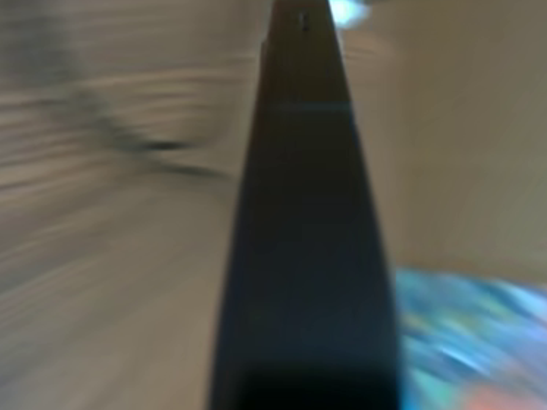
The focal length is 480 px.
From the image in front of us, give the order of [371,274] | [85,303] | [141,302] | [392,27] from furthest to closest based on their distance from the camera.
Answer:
[392,27]
[141,302]
[85,303]
[371,274]

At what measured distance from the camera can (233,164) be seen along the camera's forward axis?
35.7cm

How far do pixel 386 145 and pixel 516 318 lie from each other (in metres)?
0.468

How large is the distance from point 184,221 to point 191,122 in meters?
0.065

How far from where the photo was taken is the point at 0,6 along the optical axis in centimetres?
21.0

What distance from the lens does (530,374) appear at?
874mm

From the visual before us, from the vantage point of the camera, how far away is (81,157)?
24.8 centimetres

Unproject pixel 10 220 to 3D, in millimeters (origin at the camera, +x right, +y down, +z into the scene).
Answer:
(-117, 7, 220)

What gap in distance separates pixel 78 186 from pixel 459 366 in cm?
89.1

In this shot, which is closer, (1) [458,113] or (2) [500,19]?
(2) [500,19]

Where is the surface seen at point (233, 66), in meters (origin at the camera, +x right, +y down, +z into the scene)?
(-0.027, -0.099, 0.347)

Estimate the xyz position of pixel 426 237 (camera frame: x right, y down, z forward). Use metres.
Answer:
(0.287, 0.062, 0.875)

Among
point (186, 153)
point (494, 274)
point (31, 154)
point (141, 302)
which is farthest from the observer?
point (494, 274)

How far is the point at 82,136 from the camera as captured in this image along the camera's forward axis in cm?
24.8

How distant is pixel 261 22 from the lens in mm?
370

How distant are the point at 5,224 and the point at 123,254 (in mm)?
70

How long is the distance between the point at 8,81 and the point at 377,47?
461mm

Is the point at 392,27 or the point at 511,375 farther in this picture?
the point at 511,375

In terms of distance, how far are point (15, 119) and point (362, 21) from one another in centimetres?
41.9

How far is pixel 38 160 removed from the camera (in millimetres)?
229

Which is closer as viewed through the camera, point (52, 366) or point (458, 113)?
point (52, 366)

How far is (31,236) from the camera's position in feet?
0.752

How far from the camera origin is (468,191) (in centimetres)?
81.4
